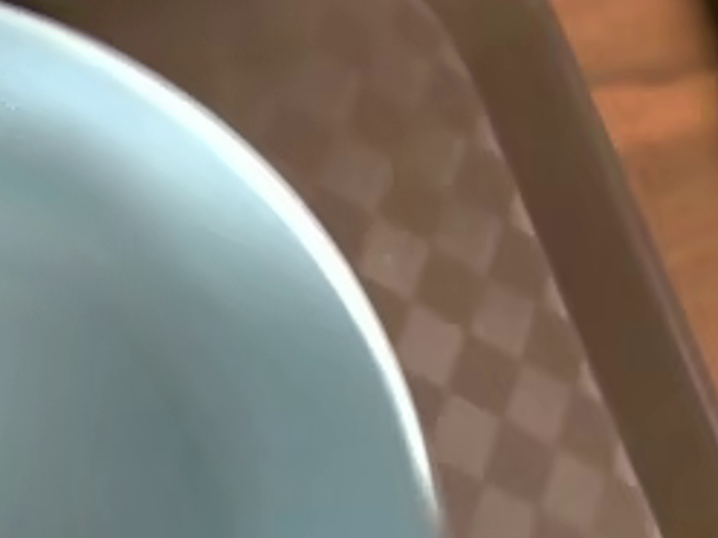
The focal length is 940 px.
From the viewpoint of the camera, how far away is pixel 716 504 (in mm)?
189

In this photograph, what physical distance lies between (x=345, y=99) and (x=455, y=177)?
0.027m

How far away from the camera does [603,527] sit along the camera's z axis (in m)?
0.186

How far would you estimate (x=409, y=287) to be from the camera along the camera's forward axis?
7.16 inches

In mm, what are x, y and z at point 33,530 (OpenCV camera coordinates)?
(-44, 35, 123)

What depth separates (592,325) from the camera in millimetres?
196

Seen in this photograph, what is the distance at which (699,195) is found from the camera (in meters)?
0.221

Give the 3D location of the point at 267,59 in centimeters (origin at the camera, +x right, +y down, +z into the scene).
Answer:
(-1.8, -4.1, 18.2)

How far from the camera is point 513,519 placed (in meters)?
0.178

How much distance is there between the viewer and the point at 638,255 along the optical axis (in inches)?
7.81

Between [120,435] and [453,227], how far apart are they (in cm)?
8.8

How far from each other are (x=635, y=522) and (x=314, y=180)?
0.093m

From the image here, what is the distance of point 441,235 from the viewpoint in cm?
18.8

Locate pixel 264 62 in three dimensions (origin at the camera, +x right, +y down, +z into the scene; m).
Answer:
(-0.018, -0.040, 0.182)

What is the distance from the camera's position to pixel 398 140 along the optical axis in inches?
7.48

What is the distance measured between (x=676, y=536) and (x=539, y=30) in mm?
108
